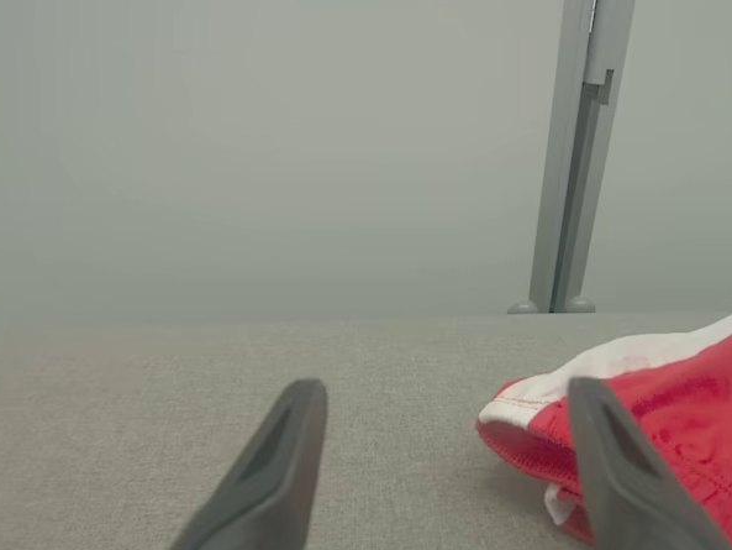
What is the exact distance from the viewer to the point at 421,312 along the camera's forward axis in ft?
2.284

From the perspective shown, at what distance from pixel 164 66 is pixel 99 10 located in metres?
0.065

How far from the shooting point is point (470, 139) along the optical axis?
0.624 meters

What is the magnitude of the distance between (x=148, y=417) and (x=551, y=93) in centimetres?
49.5

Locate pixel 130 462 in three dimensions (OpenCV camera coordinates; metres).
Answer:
(-0.100, 0.081, 0.272)

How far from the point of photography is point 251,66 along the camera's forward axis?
23.10 inches

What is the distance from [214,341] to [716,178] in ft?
1.900

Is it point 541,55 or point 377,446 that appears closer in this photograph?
point 377,446

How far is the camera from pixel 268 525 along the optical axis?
0.251ft

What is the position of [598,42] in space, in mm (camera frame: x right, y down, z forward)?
(235, -236, 600)

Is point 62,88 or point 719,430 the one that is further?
point 62,88

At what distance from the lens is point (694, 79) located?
61.1 cm

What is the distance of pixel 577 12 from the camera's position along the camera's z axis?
58.6 cm

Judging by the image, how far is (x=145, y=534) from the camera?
0.759 feet

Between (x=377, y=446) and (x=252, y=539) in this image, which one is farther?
(x=377, y=446)

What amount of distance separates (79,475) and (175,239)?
40.4 cm

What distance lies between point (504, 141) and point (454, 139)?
0.172ft

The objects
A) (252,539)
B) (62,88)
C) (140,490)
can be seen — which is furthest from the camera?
(62,88)

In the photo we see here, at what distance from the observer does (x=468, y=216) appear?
25.84 inches

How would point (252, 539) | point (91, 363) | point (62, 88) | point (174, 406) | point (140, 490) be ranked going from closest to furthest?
point (252, 539)
point (140, 490)
point (174, 406)
point (91, 363)
point (62, 88)

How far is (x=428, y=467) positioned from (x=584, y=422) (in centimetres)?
17.6

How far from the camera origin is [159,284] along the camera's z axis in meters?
0.667

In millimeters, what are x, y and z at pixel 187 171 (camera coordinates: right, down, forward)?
(-169, -98, 621)
